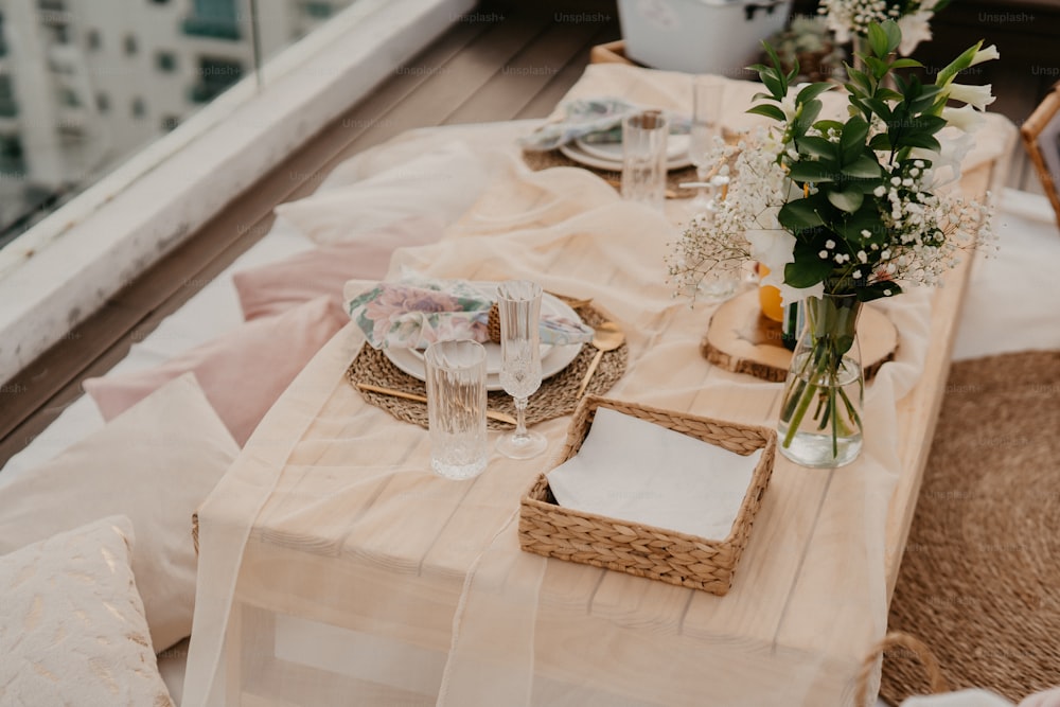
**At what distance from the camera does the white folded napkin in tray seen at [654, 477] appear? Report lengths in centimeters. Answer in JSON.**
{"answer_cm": 207}

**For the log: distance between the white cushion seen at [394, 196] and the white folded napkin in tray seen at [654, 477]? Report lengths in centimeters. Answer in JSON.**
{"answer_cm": 127}

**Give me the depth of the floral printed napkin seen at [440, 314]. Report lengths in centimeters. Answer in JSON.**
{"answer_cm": 230}

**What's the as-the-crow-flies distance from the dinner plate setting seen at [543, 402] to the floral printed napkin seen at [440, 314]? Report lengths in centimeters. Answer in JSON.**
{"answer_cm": 19}

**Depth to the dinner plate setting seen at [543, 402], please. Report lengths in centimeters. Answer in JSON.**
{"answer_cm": 224}

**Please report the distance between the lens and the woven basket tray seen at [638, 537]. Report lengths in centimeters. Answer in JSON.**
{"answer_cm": 193}

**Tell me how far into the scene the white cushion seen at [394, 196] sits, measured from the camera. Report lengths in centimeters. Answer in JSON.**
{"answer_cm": 320}

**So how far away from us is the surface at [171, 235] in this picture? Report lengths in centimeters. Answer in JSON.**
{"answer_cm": 343}

